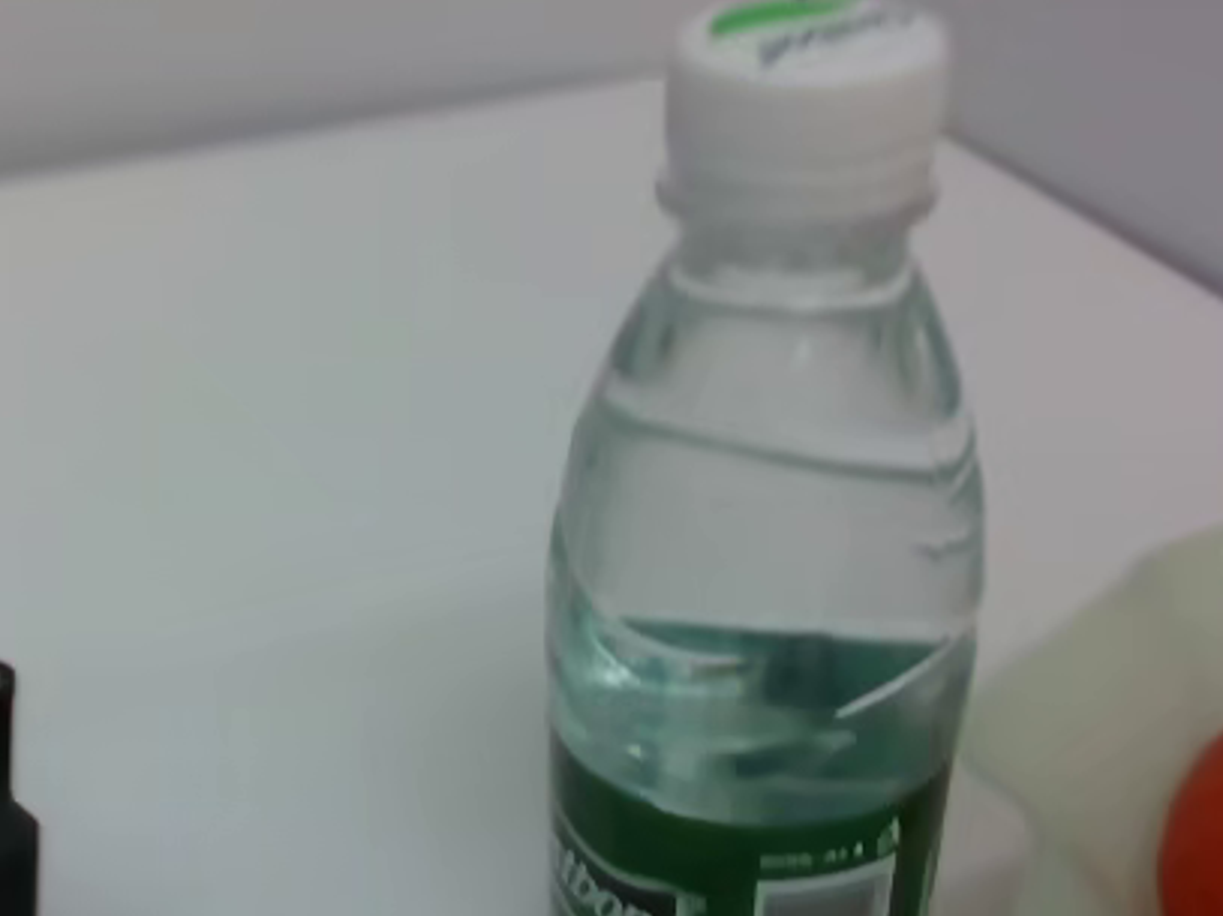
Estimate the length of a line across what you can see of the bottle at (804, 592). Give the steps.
Real size: about 5.5 cm
Edge pixels: (552, 562), (976, 613)
Apparent size = sqrt((976 - 552)^2 + (613 - 562)^2) = 427 px
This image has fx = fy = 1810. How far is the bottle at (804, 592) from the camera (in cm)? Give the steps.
Distance = focal length * real size / apparent size = 1810 * 5.5 / 427 = 23.3 cm
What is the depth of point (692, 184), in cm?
21.3
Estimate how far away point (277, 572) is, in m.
0.461
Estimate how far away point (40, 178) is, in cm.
69.2
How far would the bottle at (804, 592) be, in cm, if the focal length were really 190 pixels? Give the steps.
Distance = focal length * real size / apparent size = 190 * 5.5 / 427 = 2.4 cm
